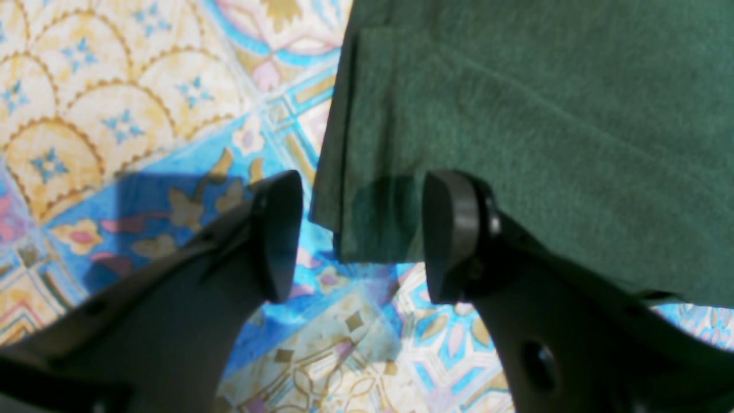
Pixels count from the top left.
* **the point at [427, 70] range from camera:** 14.6 cm
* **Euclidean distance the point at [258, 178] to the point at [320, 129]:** 3.4 cm
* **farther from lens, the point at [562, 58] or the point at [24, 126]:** The point at [562, 58]
